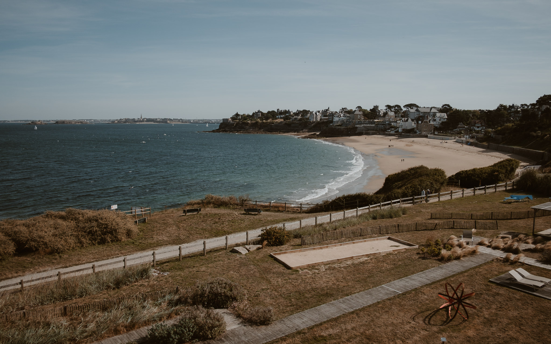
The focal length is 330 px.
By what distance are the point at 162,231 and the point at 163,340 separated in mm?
15418

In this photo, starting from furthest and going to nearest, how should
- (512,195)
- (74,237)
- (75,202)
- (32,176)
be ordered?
(32,176)
(75,202)
(512,195)
(74,237)

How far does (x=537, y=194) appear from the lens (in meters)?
28.8

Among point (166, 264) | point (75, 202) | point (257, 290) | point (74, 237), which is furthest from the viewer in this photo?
point (75, 202)

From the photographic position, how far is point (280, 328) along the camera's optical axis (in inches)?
380

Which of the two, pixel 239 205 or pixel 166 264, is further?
pixel 239 205

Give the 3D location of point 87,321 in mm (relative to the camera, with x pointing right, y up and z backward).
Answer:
(-5578, -4435, -9828)

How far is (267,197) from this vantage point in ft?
134

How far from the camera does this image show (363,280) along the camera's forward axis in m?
13.0

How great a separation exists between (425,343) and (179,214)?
902 inches

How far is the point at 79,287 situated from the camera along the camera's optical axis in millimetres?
12781

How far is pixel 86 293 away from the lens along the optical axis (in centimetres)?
1277

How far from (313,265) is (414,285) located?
14.2 ft

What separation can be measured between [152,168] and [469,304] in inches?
2419

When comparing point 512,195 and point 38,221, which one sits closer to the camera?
point 38,221

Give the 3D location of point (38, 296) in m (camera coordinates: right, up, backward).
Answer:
(-8.73, -4.60, -12.16)

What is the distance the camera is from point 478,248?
51.9 ft

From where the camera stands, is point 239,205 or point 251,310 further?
point 239,205

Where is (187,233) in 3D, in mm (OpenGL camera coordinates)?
(-6156, -4308, -23172)

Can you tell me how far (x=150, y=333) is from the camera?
9.02 meters

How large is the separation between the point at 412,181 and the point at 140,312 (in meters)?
27.8

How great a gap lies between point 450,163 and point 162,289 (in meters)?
60.4

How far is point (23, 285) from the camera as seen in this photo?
1445 centimetres
